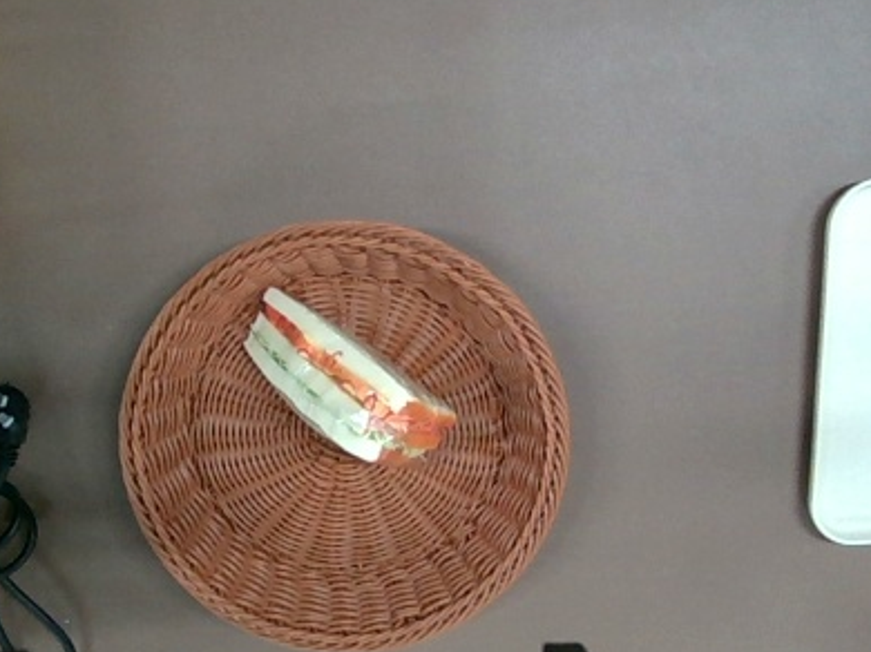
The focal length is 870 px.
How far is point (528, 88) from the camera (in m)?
0.578
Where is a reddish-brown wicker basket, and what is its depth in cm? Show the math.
Pixel: (318, 548)
Edges: (121, 436), (568, 436)
Apparent size = 568 - 121 = 447 px
Real size ≈ 29.1 cm
Distance from the camera = focal length * real size / apparent size = 870 * 29.1 / 447 = 56.6 cm
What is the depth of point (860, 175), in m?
0.595
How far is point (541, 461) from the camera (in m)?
0.581
